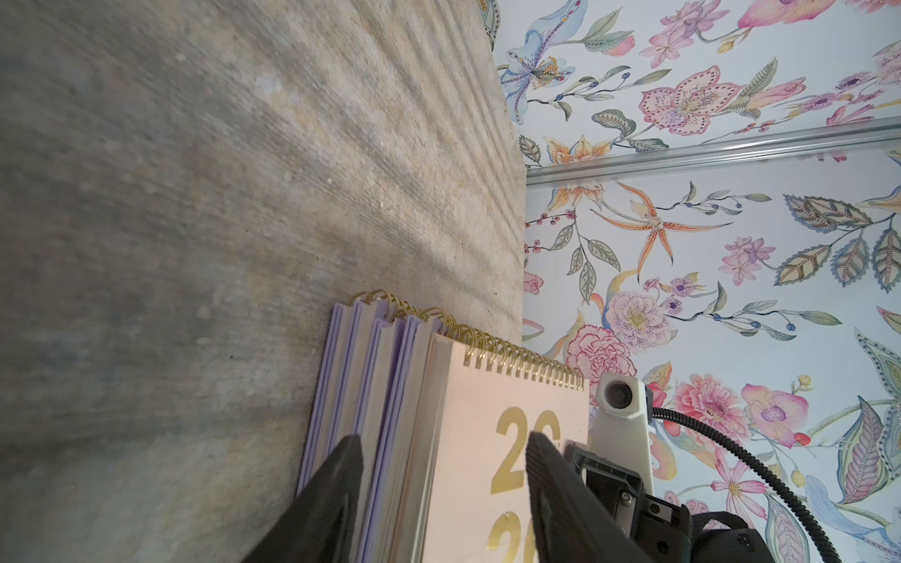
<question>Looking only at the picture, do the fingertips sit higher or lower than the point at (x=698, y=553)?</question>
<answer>higher</answer>
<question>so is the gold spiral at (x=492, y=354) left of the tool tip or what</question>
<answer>no</answer>
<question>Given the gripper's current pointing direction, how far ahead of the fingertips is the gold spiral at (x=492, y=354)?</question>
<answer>approximately 2.4 inches</answer>
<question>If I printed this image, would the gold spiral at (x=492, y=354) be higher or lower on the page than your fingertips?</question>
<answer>higher</answer>
